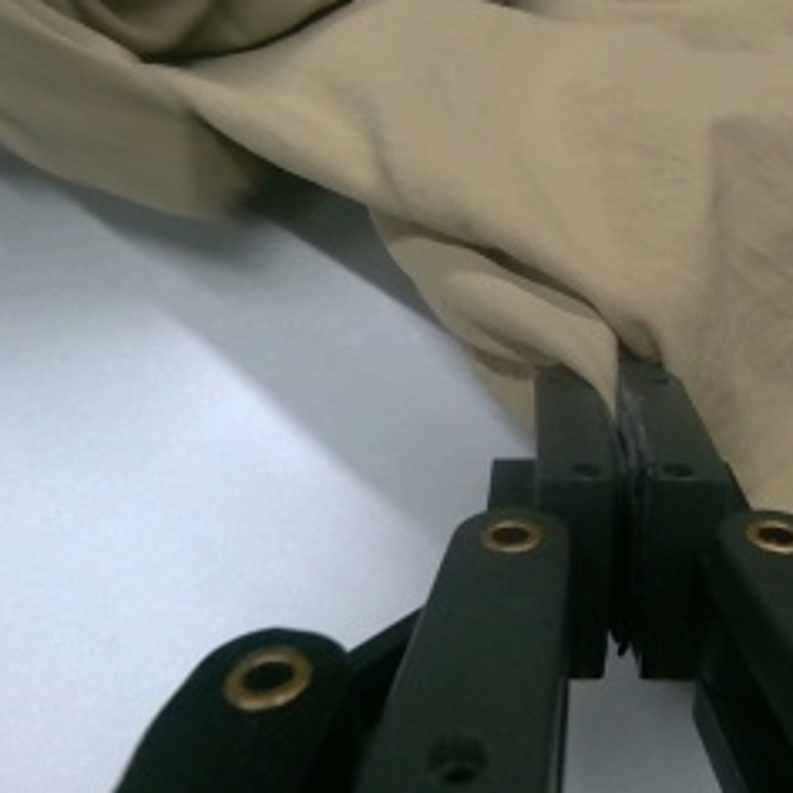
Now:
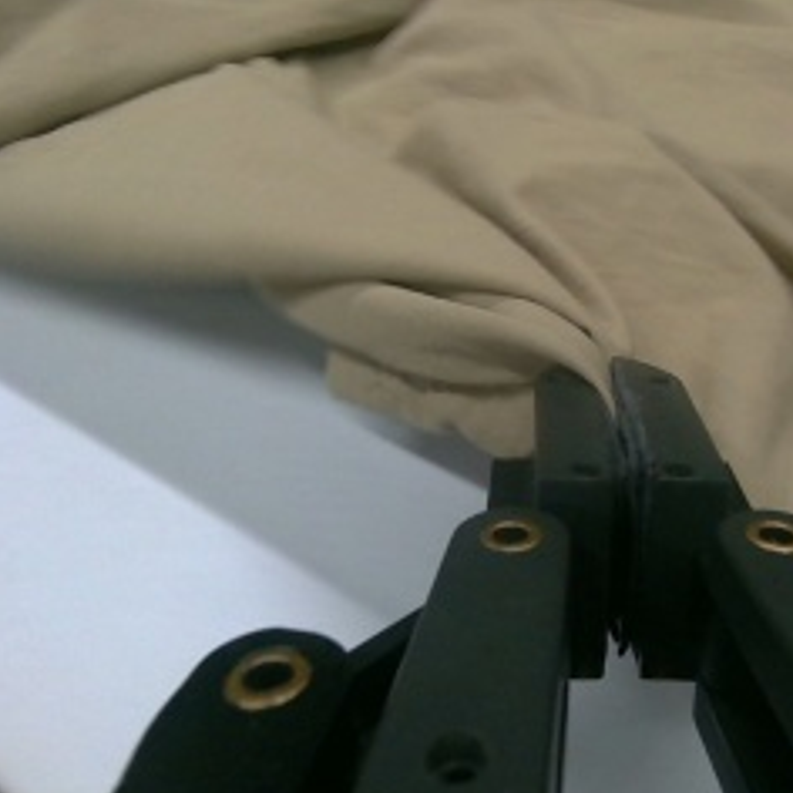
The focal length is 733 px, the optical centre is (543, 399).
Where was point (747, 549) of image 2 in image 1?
on the gripper
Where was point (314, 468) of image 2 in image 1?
hidden
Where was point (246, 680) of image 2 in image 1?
on the gripper
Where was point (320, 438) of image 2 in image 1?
hidden
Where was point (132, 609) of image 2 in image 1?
hidden
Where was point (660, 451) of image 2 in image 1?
on the gripper
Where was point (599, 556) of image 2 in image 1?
on the gripper
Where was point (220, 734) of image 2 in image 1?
on the gripper
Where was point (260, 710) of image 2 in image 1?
on the gripper
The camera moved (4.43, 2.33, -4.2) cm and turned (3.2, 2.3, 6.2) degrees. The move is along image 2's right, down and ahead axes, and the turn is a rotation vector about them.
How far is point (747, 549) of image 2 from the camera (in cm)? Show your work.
In image 1: it moves with the camera, so can't triangulate
Depth by eye ~ 7.1 cm
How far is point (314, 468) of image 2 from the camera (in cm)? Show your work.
In image 1: hidden, so can't triangulate
Depth by eye ~ 17.1 cm
